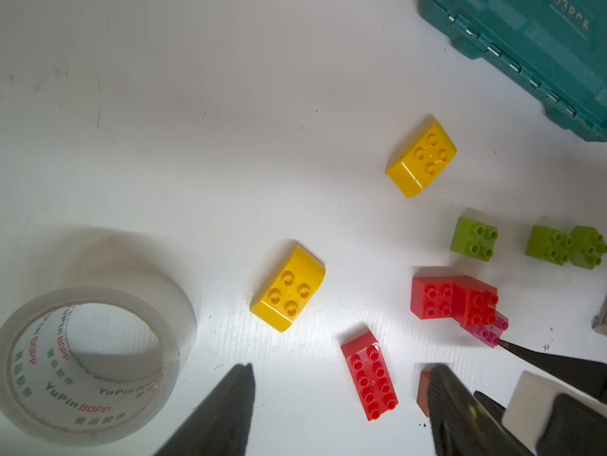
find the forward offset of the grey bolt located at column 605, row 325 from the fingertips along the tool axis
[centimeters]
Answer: 17.7 centimeters
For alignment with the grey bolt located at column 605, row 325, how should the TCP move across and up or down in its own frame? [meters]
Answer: 0.307 meters right, 0.159 meters down
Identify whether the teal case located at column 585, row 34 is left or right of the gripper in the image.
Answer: right
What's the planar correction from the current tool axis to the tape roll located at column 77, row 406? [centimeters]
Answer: 17.0 centimeters left, 9.2 centimeters down
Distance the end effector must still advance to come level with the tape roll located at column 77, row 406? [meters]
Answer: 0.047 meters
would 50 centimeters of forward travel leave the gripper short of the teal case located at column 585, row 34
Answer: nope
